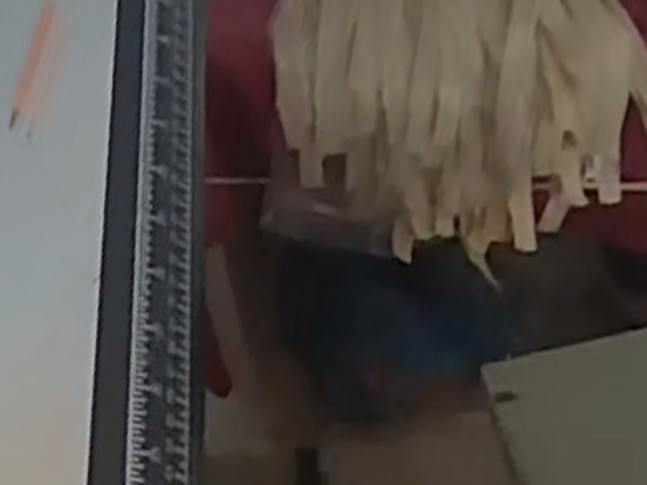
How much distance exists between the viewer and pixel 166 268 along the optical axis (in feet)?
1.515

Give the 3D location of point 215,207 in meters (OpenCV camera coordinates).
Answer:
(-0.086, -0.028, 0.944)

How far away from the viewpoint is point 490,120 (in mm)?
770

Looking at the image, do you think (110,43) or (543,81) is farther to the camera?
(543,81)

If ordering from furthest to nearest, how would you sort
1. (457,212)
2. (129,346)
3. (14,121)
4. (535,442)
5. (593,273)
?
1. (593,273)
2. (457,212)
3. (535,442)
4. (14,121)
5. (129,346)

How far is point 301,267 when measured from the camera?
1038 millimetres

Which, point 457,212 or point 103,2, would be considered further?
point 457,212

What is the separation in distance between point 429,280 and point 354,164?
28.5 cm

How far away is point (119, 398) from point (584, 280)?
730 mm

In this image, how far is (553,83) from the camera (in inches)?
29.01

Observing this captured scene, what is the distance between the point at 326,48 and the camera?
2.555ft

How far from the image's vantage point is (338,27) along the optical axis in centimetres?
78.1

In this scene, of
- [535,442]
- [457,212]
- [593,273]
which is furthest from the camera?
[593,273]

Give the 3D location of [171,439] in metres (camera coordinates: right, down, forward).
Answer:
(-0.054, 0.070, 0.424)

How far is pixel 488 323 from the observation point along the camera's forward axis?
1091 millimetres

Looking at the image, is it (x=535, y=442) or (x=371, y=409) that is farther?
(x=371, y=409)

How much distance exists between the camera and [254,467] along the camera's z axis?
114.3cm

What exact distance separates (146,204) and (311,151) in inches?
12.94

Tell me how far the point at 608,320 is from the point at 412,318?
0.632 feet

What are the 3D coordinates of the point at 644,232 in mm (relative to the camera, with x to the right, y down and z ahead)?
(246, -8, 918)

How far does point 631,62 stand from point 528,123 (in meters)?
0.091

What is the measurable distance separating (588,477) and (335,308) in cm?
37.6

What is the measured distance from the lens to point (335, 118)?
0.764 m
